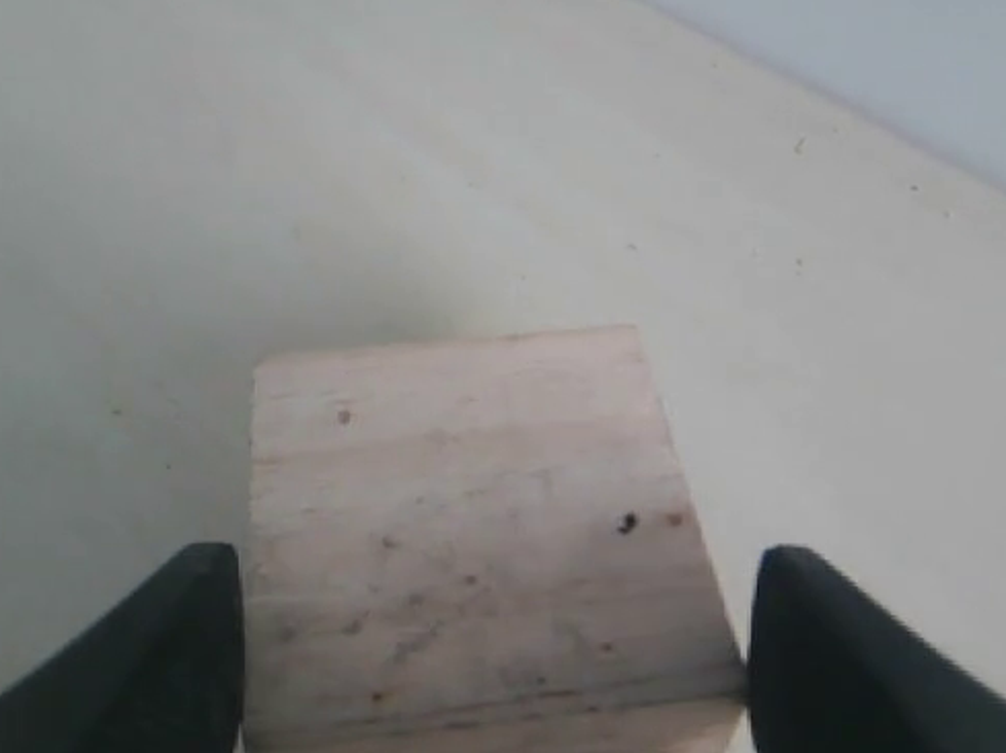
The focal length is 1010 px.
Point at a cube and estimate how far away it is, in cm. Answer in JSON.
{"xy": [478, 587], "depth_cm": 12.7}
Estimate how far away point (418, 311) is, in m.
0.240
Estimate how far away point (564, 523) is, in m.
0.132
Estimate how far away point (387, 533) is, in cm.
13.2
